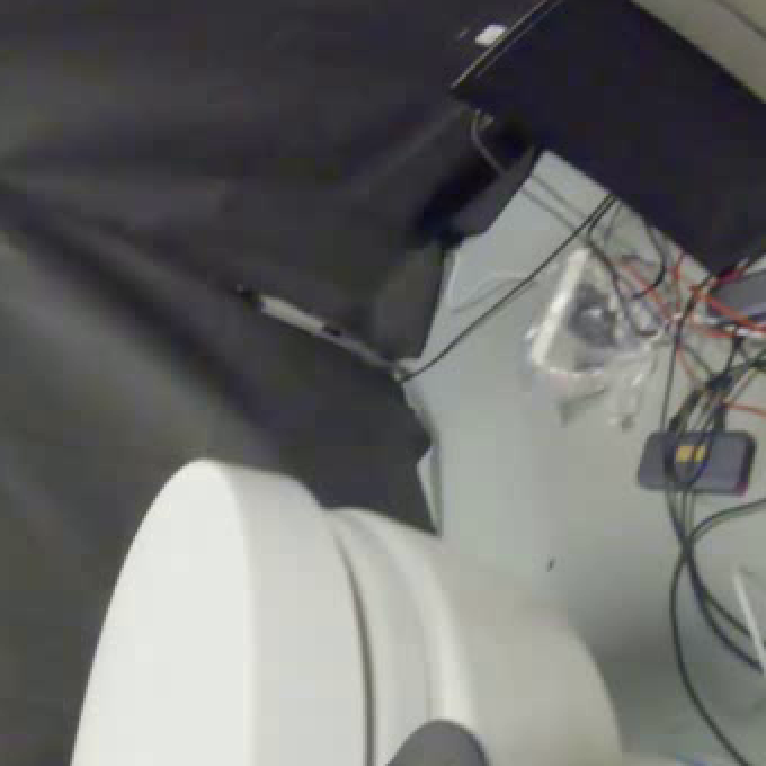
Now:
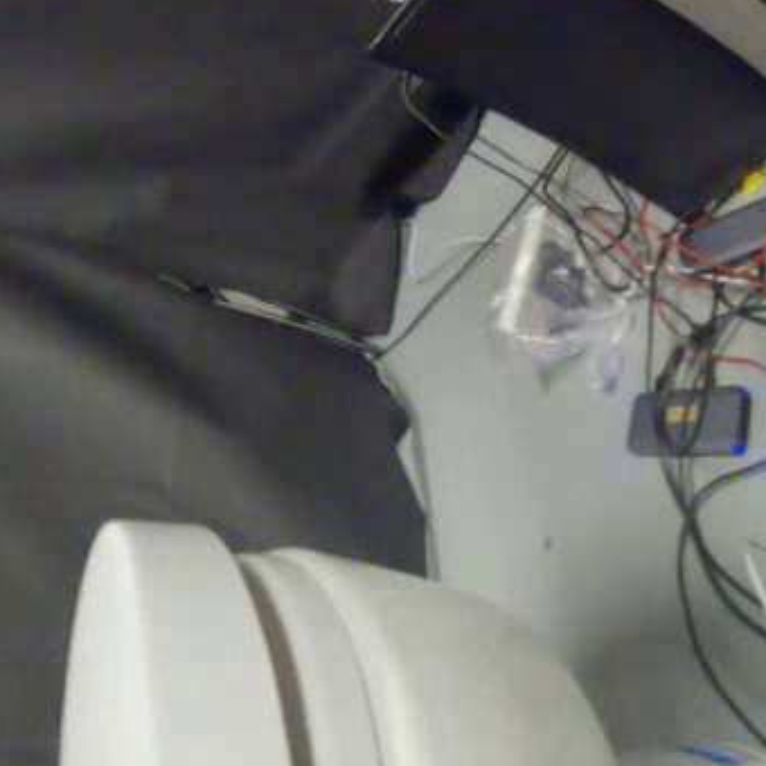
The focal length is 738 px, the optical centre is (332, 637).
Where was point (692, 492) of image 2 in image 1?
[691, 525]
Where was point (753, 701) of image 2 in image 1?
[729, 719]
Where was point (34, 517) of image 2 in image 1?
[67, 484]
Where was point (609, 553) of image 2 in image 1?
[608, 576]
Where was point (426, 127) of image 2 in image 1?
[487, 163]
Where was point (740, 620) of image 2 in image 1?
[724, 644]
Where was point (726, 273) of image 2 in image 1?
[747, 327]
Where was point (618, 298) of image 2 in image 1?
[644, 342]
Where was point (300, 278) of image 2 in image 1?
[342, 294]
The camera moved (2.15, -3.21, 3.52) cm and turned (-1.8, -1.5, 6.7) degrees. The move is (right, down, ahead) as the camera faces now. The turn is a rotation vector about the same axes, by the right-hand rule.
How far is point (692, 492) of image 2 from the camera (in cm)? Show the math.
In image 1: (691, 525)
Lens distortion: too large to triangulate
Estimated depth ~ 48.1 cm
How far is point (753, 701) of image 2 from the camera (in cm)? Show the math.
In image 1: (729, 719)
Lens distortion: too large to triangulate
Estimated depth ~ 41.5 cm
